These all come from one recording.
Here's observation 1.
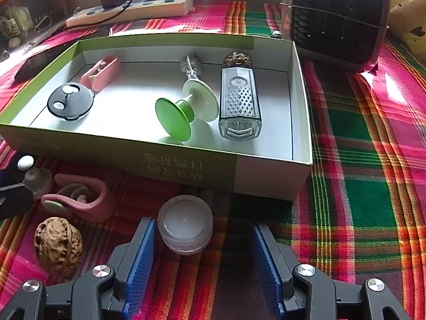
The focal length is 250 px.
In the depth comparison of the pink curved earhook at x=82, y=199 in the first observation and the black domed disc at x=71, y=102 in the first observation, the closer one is the pink curved earhook.
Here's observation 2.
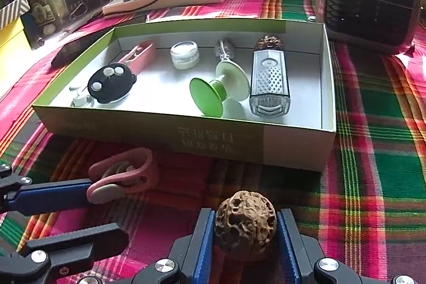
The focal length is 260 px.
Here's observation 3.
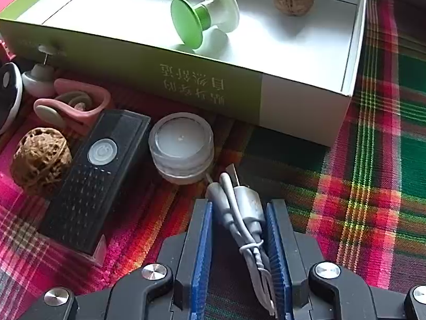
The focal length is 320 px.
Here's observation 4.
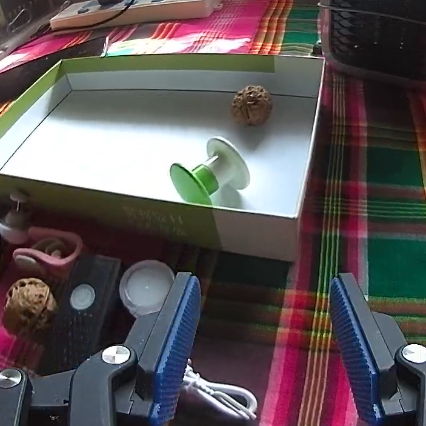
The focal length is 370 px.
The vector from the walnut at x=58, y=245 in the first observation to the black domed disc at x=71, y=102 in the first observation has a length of 134mm.
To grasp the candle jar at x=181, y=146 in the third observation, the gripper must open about 26mm.
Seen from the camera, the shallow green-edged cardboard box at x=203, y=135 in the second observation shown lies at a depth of 147mm.
